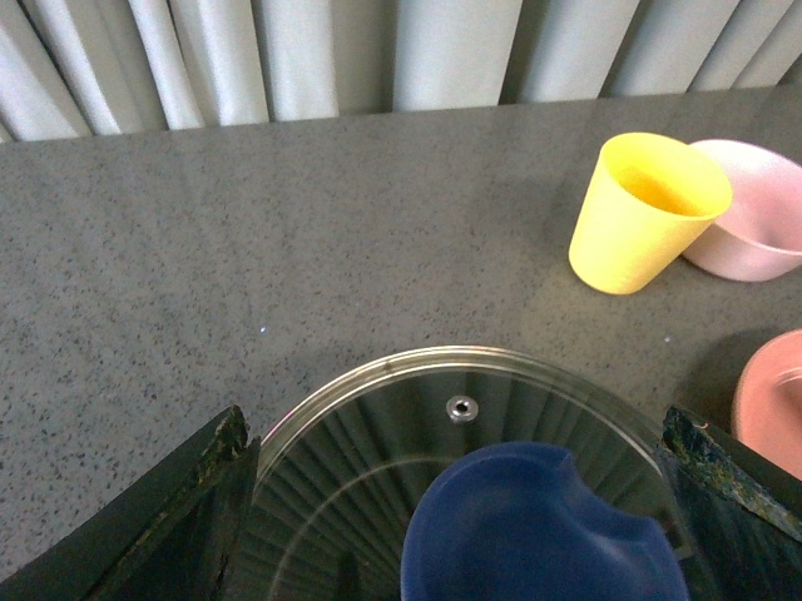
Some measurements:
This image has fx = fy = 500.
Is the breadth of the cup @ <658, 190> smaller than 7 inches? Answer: Yes
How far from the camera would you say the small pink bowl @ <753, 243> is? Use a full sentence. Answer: Measured from the camera, the small pink bowl @ <753, 243> is 32.0 centimeters away.
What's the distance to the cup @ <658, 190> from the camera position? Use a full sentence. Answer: Along the camera's viewing axis, the cup @ <658, 190> is 32.2 centimeters out.
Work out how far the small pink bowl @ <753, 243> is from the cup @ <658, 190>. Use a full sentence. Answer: Measured point to point, the small pink bowl @ <753, 243> and the cup @ <658, 190> are 7.0 centimeters apart.
